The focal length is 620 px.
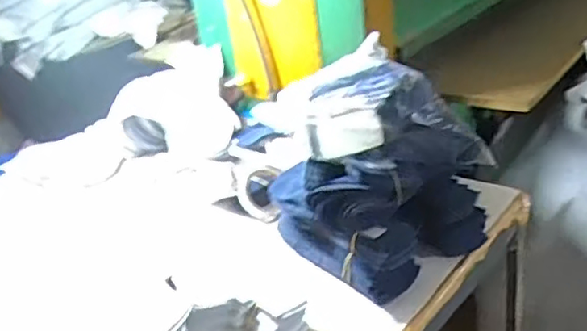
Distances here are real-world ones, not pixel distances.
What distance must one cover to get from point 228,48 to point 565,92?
77.1 cm

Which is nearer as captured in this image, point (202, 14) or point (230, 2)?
point (230, 2)

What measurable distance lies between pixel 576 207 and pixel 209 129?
31.14 inches

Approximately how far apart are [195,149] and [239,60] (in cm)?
23.7

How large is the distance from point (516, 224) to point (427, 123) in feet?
0.98

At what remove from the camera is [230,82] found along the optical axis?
1.51 m

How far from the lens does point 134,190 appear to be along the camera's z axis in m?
1.43

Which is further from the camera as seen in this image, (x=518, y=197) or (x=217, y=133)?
(x=217, y=133)

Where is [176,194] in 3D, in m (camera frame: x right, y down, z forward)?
(-0.273, 0.069, 1.434)

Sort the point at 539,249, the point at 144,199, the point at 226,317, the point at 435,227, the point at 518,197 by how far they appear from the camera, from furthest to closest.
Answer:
the point at 144,199
the point at 539,249
the point at 518,197
the point at 435,227
the point at 226,317

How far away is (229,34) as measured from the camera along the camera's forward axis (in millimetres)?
1434

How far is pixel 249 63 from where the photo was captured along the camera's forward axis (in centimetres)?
142.4

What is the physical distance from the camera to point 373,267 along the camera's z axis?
32.43 inches

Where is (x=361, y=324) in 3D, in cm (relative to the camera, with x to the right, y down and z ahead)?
(14.7, 34.4, 132.8)

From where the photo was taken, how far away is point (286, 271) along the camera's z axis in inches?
56.50

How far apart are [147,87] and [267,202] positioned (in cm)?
49.7

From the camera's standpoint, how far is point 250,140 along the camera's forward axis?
1.30 meters

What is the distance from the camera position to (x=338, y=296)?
132.4 centimetres

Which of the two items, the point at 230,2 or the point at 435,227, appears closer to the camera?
the point at 435,227

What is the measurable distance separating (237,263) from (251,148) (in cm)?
32.1

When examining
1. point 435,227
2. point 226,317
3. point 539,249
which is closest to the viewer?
point 226,317

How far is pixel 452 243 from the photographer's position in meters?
0.93

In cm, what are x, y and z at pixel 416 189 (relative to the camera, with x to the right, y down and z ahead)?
(17.8, 3.4, 89.1)
